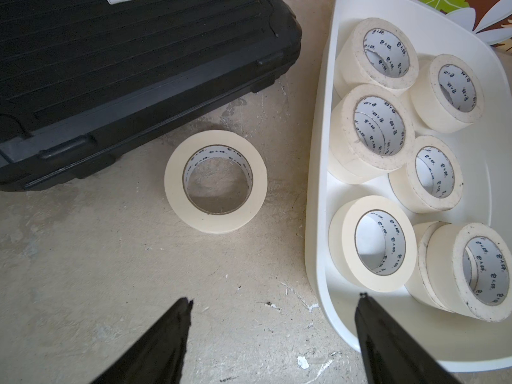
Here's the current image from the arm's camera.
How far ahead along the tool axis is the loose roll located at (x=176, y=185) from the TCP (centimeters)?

approximately 15.1 centimeters

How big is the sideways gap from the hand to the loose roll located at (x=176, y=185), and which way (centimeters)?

left 11.2 centimeters

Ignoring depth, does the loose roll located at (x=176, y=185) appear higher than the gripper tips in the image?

yes

